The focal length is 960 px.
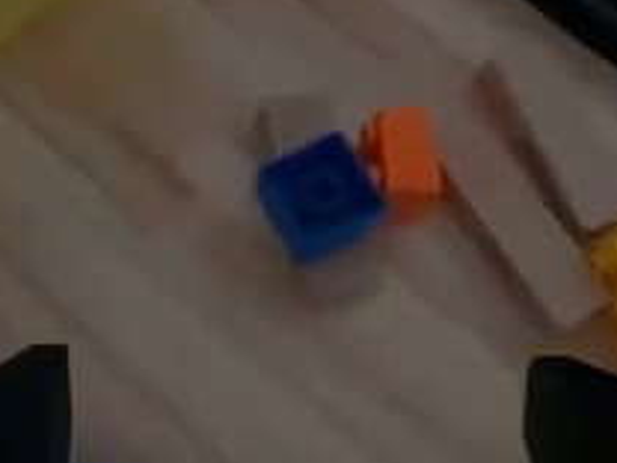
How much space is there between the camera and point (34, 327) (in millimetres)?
321

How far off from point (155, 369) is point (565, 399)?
0.239m

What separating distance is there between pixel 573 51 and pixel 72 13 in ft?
0.660

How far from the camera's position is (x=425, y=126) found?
34.1cm

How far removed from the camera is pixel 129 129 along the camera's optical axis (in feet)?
1.161

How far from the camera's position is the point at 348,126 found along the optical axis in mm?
371

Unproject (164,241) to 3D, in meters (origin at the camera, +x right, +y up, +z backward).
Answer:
(-0.052, -0.004, -0.341)

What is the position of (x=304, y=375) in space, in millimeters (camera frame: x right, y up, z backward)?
(-2, -49, -333)

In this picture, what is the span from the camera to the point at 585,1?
15.41 inches

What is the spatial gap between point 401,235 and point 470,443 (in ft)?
0.252

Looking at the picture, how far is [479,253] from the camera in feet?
1.184

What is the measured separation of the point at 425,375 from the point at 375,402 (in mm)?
21

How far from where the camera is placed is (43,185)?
340 mm

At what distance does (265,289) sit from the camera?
1.119 feet

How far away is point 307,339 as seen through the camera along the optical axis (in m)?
0.338

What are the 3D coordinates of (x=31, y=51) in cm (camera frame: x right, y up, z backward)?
(-10.6, 6.8, -35.8)
